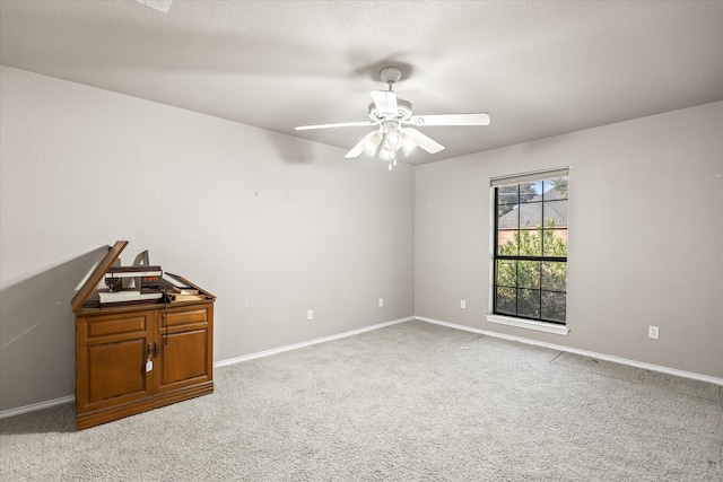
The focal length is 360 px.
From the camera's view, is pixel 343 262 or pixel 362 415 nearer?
pixel 362 415

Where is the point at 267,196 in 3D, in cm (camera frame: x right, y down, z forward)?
(-100, -47, 382)

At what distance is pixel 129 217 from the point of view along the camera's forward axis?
117 inches

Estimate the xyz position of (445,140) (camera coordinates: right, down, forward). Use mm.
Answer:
(974, -1163, 4148)

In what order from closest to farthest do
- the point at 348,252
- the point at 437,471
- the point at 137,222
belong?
the point at 437,471 → the point at 137,222 → the point at 348,252

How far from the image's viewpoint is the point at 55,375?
8.70ft

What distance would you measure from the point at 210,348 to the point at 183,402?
414mm

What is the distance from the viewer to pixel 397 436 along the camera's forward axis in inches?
88.2

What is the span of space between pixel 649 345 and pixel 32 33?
532 cm

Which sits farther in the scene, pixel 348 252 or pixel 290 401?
pixel 348 252

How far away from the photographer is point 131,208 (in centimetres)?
298

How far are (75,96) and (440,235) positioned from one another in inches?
166

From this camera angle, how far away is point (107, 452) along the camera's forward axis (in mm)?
2053

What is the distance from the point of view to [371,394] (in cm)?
283

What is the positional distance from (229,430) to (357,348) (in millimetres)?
1898

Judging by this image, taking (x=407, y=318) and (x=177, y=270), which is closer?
(x=177, y=270)

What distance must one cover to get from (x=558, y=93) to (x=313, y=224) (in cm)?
272

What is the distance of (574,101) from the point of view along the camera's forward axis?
3.02m

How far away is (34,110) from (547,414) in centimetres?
424

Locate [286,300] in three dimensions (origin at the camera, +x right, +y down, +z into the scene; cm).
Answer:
(-83, 66, 398)

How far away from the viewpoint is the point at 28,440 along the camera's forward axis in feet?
7.12

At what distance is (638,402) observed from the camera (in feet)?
8.84

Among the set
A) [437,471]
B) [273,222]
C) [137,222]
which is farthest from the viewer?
[273,222]
